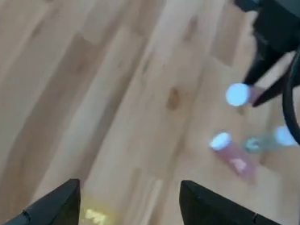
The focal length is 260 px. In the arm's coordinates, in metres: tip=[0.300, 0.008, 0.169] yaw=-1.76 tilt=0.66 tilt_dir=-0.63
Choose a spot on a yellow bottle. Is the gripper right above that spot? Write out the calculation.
Yellow bottle: at (98, 216)
Where the gripper would land: (67, 204)
Error right in the image ≈ 0.034 m
Error up in the image ≈ -0.013 m
Image right, in the arm's axes = (cos(yaw), sin(yaw)) = (cos(-1.76), sin(-1.76)) = (-0.188, -0.982)
Image up, in the arm's axes = (-sin(yaw), cos(yaw)) = (0.982, -0.188)
Move = error right * image right + error up * image up = 0.034 * (-0.188, -0.982) + (-0.013) * (0.982, -0.188) = (-0.019, -0.031) m
New position = tip + move = (0.300, 0.008) + (-0.019, -0.031) = (0.281, -0.023) m
Length of the move = sqrt((-0.019)^2 + (-0.031)^2) = 0.036 m
Lined up (within 0.02 m)? 0.036 >= 0.02, so no
